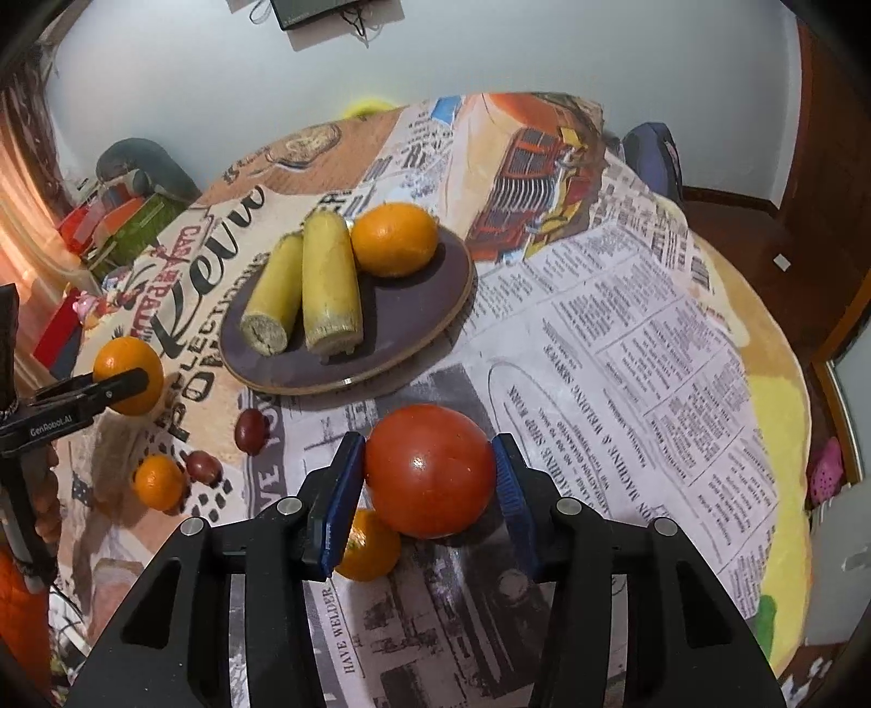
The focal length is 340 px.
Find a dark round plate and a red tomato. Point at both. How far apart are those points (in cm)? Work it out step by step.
Dark round plate: at (409, 311), depth ≈ 21.5 cm
Red tomato: at (430, 463), depth ≈ 9.9 cm
Difference in the image plane ≈ 6.4 cm
Depth difference = 21.5 - 9.9 = 11.6 cm
Distance = √(difference in the image plane² + depth difference²) = √(6.4² + 11.6²) = 13.2 cm
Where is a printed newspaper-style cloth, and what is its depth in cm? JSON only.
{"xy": [606, 337], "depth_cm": 17.4}
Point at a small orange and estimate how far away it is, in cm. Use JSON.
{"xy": [394, 239], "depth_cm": 21.0}
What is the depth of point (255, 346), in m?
0.206
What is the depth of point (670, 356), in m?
0.157
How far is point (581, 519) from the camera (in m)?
0.067
